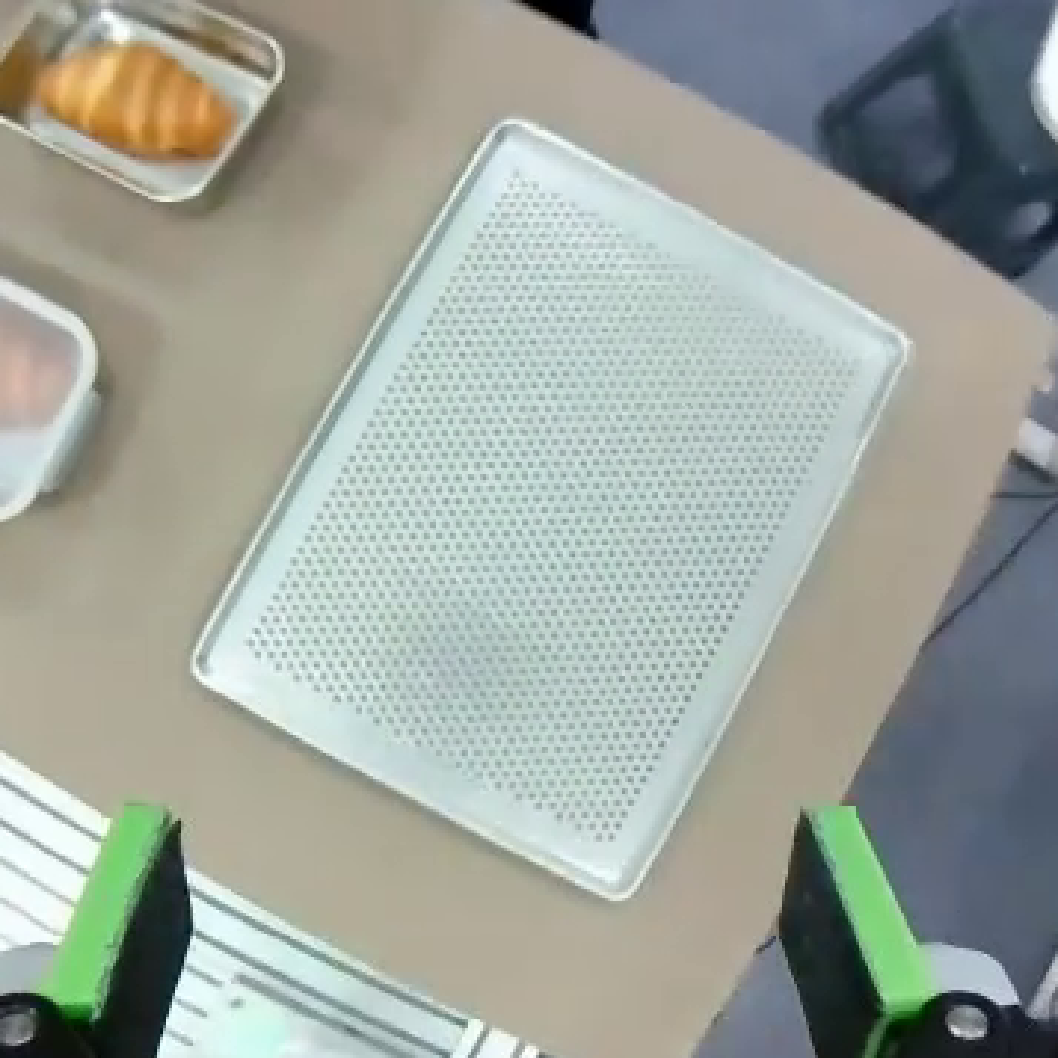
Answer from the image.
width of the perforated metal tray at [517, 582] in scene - 30.6 cm
